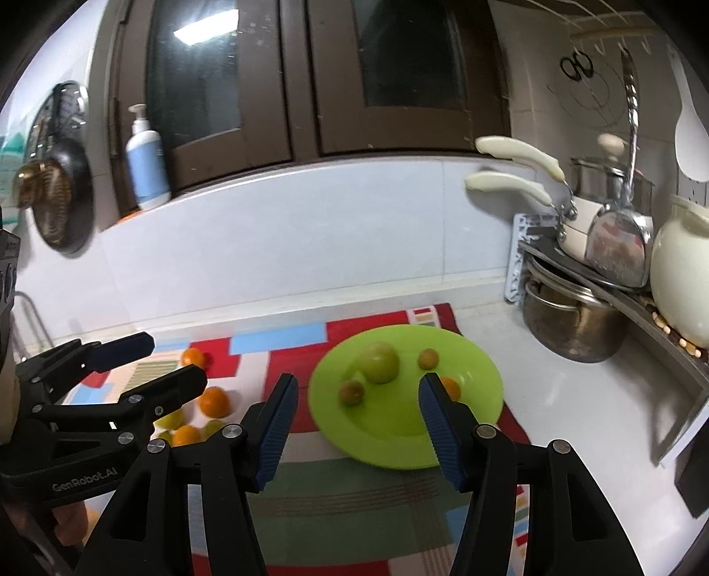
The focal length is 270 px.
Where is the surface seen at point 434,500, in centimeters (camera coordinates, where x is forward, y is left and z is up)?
(18.7, -6.7, -17.0)

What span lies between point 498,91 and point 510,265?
33.4cm

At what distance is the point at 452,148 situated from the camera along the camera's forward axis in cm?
39.5

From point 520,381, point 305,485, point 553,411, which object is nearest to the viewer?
point 305,485

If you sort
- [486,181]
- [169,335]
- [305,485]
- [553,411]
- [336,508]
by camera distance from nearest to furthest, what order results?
[336,508] < [305,485] < [553,411] < [486,181] < [169,335]

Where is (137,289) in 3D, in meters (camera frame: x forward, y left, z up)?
(0.370, 0.395, 0.028)

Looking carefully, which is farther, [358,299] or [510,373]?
[358,299]

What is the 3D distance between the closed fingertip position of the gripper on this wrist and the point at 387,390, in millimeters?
192

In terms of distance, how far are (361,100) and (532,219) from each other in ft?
1.085

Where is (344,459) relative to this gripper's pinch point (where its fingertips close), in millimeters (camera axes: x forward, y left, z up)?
(107, 15, -114)

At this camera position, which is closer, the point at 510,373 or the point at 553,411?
the point at 553,411

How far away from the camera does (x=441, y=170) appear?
13.86 inches

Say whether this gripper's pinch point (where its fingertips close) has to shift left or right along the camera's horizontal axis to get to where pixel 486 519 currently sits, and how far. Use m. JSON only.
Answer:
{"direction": "right", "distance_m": 0.028}

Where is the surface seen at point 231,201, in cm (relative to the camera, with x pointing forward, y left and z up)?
(33.5, 17.9, 14.6)

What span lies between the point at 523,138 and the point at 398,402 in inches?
19.20

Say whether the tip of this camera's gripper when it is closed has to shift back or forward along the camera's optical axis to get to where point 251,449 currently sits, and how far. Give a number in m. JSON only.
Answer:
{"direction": "back", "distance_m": 0.058}

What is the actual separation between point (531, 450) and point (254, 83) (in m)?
0.515

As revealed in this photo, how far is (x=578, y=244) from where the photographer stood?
0.265 metres

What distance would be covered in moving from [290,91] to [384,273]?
0.335 metres

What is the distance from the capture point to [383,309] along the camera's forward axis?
1.406ft

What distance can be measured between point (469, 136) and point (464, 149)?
2.7 centimetres

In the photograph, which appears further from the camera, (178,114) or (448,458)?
(178,114)

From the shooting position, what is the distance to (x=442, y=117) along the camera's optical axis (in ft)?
1.199

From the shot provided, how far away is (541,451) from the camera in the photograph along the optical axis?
0.219ft

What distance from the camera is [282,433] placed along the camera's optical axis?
3.65 inches

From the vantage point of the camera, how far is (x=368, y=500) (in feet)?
0.640

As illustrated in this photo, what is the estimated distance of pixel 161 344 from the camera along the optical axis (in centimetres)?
40.8
